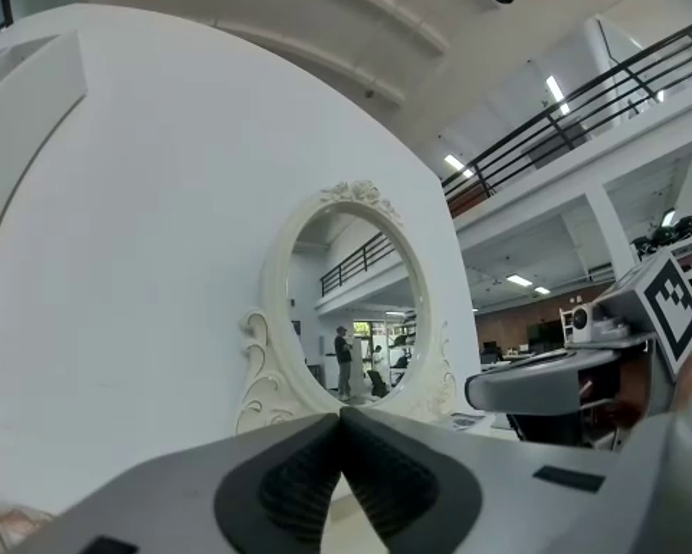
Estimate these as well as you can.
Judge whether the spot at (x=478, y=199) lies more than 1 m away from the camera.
yes

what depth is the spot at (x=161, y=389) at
Looking through the camera, the spot at (x=161, y=389) is about 0.294 m away.

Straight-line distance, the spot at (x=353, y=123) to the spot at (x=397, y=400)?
A straight line from the spot at (x=353, y=123) to the spot at (x=397, y=400) would be 1.102 m long.

